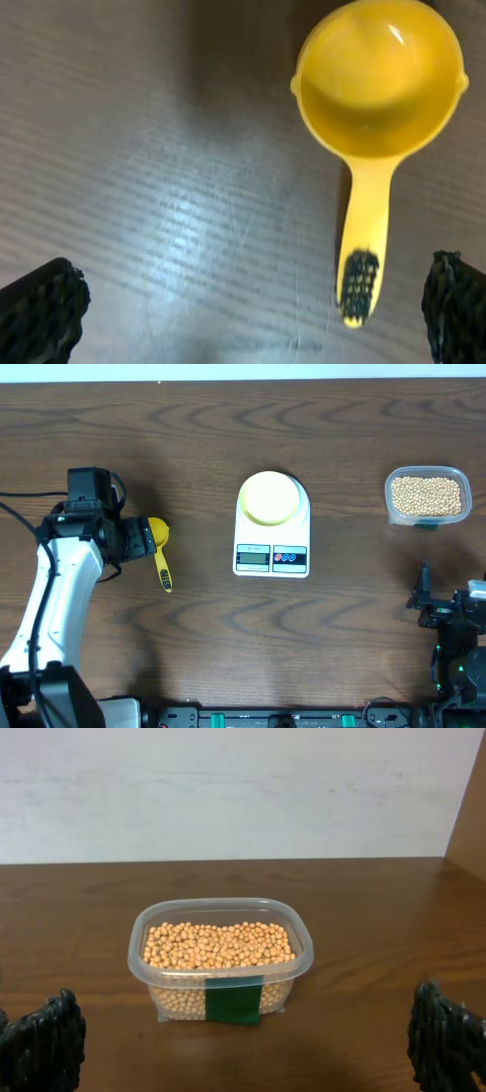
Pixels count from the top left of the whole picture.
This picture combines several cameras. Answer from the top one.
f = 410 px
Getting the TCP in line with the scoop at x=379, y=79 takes 5.6 centimetres to the right and 1.7 centimetres up.
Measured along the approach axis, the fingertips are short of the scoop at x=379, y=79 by 10.7 centimetres.
